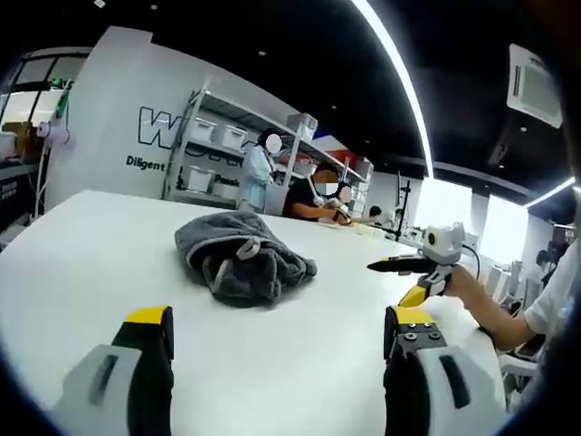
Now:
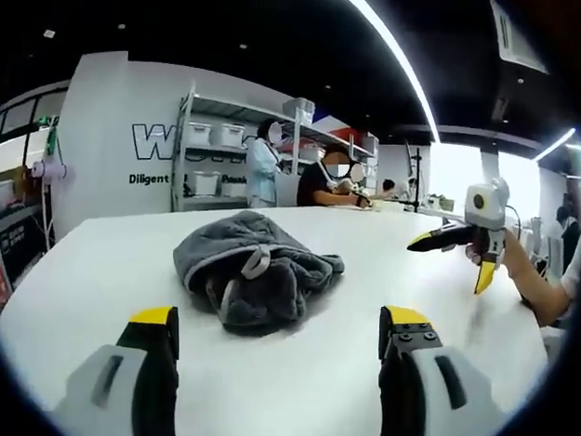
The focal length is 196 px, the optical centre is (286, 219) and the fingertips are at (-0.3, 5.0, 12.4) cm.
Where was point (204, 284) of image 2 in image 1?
[201, 261]
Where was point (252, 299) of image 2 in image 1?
[240, 276]
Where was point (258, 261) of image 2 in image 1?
[251, 247]
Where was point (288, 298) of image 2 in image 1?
[268, 280]
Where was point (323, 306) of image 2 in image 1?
[295, 297]
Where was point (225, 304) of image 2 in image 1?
[219, 276]
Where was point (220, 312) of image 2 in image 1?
[212, 285]
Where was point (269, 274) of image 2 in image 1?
[256, 259]
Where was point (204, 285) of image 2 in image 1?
[201, 262]
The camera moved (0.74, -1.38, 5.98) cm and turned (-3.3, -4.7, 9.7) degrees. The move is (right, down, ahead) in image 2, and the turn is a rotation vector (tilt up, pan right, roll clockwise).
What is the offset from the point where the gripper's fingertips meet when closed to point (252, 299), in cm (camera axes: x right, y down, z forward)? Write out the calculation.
Same point in image 1: (240, 276)
Lens distortion: too large to triangulate
Depth ≈ 17.3 cm
Right of the camera ≈ -3.2 cm
Down from the camera ≈ 7.6 cm
From the fingertips = (right, down, depth) - fingertips = (-3.2, 7.6, 17.3) - (-0.3, 5.0, 12.4) = (-2.9, 2.6, 4.9) cm
Is that point where the fingertips would close? no
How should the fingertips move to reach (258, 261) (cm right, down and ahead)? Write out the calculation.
Same point in image 1: (251, 247)
Lens distortion: small
With the camera's turn undone = (251, 247) rotated by (3.3, 4.7, -9.7) degrees = (272, 239)
Shift in y = 239 - 261 = -22 px
Pixels from centre = 239 - 219 = 20 px
Depth = (focal length * move down - pixels from centre * move ahead) / shift = (196 * (-1.38) - 20 * 5.98) / (-22) = (-270.48 - 119.6) / (-22) = -390.08 / (-22) = 17.7 cm
Right of the camera = (x - centre x) * depth / focal length = (258 - 286) * 17.7 / 196 = -2.5 cm
Down from the camera = (y - centre y) * depth / focal length = (261 - 219) * 17.7 / 196 = 3.8 cm
From the fingertips = (right, down, depth) - fingertips = (-2.5, 3.8, 17.7) - (-0.3, 5.0, 12.4) = (-2.2, -1.2, 5.3) cm
Is that point where the fingertips would close? no
